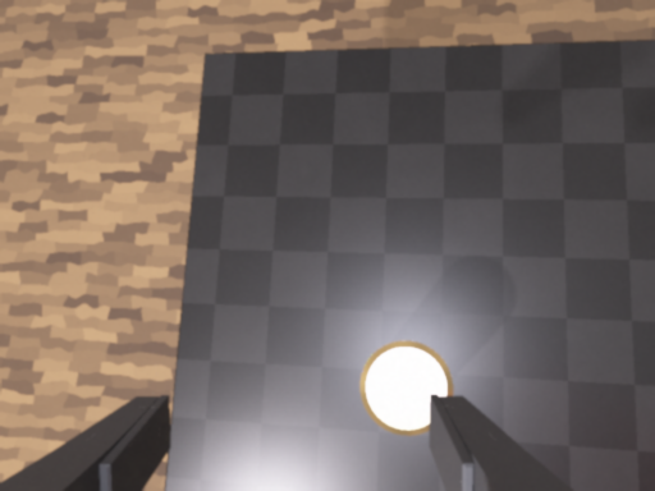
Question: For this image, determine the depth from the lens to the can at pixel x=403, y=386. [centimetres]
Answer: 31.9

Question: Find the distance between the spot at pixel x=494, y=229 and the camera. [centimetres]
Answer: 45.9

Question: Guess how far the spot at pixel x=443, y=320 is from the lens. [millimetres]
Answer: 452

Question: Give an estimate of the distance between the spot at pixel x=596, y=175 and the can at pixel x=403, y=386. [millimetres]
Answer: 259

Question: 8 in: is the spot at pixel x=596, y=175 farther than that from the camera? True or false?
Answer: true

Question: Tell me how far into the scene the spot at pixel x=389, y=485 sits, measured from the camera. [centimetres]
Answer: 43.7

